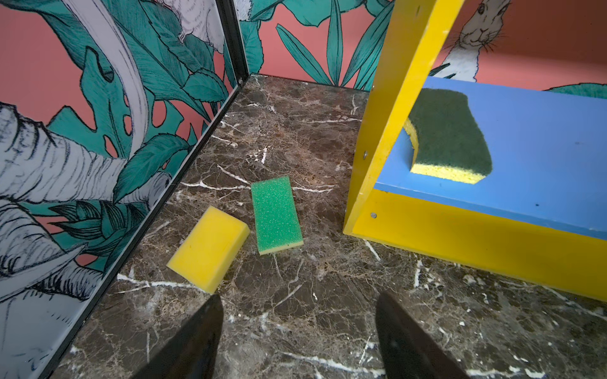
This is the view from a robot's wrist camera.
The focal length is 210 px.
Q1. If the image is split into two equal columns numbered 0 and 1 from the left, which holds the yellow foam block near 201,261, column 0 or column 1? Return JSON.
A1. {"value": "column 0"}

Q2. If the arm slides the bright green sponge near 277,224 to the left in the image, does that move it away from or toward the wavy dark-green-on-yellow sponge near 452,154? Return JSON.
A2. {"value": "away from"}

Q3. In a pixel editor, which arrow, left or right, would you hold to drag a marker placed on the bright green sponge near 277,224 over to the wavy dark-green-on-yellow sponge near 452,154? Return JSON.
A3. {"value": "right"}

Q4. Does the bright green sponge near 277,224 fall short of being as far from the camera as the wavy dark-green-on-yellow sponge near 452,154? Return JSON.
A4. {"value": "no"}

Q5. Suppose a cable pulls the wavy dark-green-on-yellow sponge near 452,154 and the bright green sponge near 277,224 toward the lens at the same speed. Does the wavy dark-green-on-yellow sponge near 452,154 arrive first? Return JSON.
A5. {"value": "yes"}

